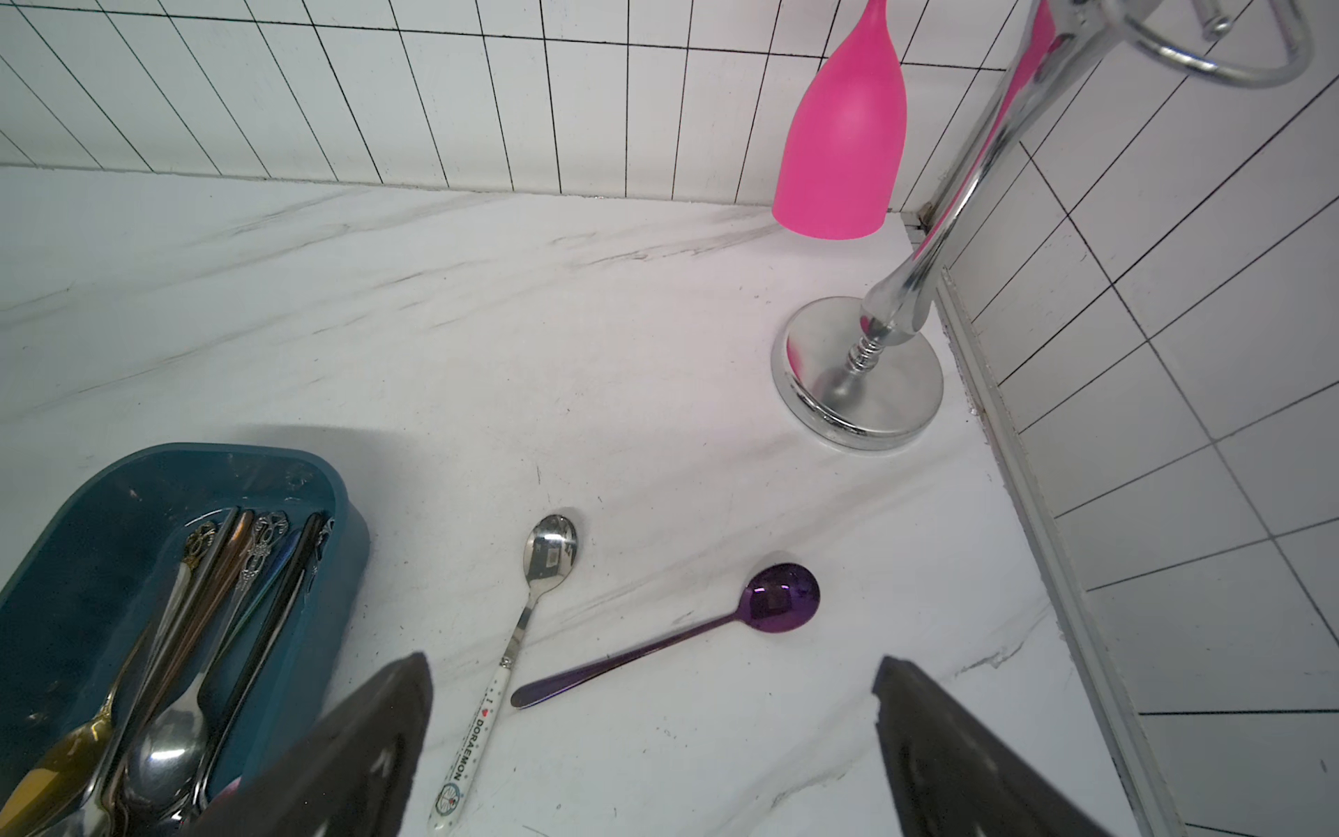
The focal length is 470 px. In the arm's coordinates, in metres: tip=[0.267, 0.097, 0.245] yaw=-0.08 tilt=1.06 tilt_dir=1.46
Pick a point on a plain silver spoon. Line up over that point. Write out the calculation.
Plain silver spoon: at (551, 547)
Where the gripper would land: (633, 733)
Error right in the picture ≈ -0.059 m
Error up in the picture ≈ 0.099 m
Picture right, in the arm's axes = (cos(yaw), sin(yaw)) = (cos(-0.08), sin(-0.08)) = (0.997, -0.080)
Picture up, in the arm's axes = (-sin(yaw), cos(yaw)) = (0.080, 0.997)
Move = error right * picture right + error up * picture up = -0.059 * (0.997, -0.080) + 0.099 * (0.080, 0.997) = (-0.051, 0.103) m
New position = tip + move = (0.267, 0.097) + (-0.051, 0.103) = (0.216, 0.200) m
Distance to move = sqrt((-0.051)^2 + 0.103^2) = 0.115 m
Lined up already (within 0.02 m)? 0.115 >= 0.02, so no
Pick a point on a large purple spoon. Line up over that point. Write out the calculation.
Large purple spoon: at (778, 602)
Where the gripper would land: (633, 733)
Error right in the picture ≈ 0.093 m
Error up in the picture ≈ 0.069 m
Picture right, in the arm's axes = (cos(yaw), sin(yaw)) = (cos(-0.08), sin(-0.08)) = (0.997, -0.080)
Picture up, in the arm's axes = (-sin(yaw), cos(yaw)) = (0.080, 0.997)
Move = error right * picture right + error up * picture up = 0.093 * (0.997, -0.080) + 0.069 * (0.080, 0.997) = (0.098, 0.061) m
New position = tip + move = (0.267, 0.097) + (0.098, 0.061) = (0.365, 0.158) m
Distance to move = sqrt(0.098^2 + 0.061^2) = 0.115 m
Lined up already (within 0.02 m)? 0.115 >= 0.02, so no
